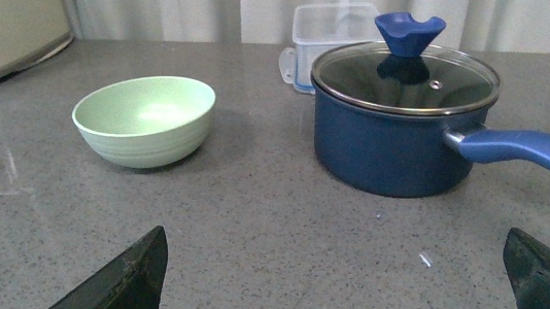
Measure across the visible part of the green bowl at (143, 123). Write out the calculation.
Physical span ≈ 12.4 cm
Edge pixels: (73, 122), (211, 122)
Apparent span = 211 - 73 = 138 px
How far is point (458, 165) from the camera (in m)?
0.352
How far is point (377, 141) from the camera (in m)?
0.335
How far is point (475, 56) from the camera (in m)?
0.711
